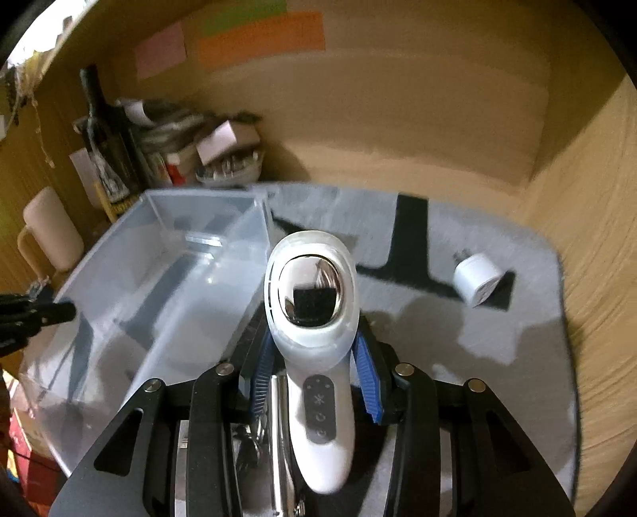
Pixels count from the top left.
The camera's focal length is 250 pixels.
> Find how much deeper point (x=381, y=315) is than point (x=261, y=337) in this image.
Close to 9.8 centimetres.
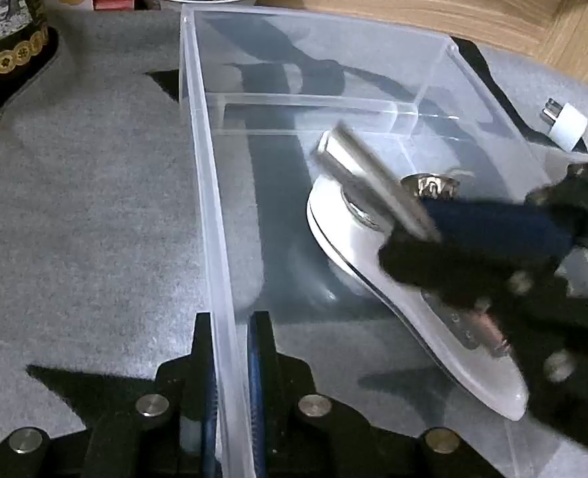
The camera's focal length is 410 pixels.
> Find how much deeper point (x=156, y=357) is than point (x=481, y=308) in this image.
Close to 5.4 centimetres.
